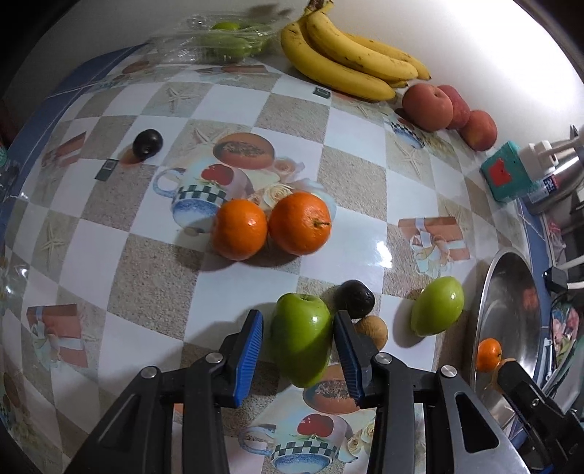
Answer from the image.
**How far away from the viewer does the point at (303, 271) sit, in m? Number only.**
0.154

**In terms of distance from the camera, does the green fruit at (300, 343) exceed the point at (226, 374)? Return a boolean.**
True

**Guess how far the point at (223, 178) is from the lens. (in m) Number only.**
0.160

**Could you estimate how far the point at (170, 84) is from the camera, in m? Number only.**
0.175

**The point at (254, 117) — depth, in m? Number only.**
0.181

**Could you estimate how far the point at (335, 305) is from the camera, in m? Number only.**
0.149

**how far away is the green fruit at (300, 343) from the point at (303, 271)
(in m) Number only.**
0.057

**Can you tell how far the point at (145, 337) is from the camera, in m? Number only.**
0.119

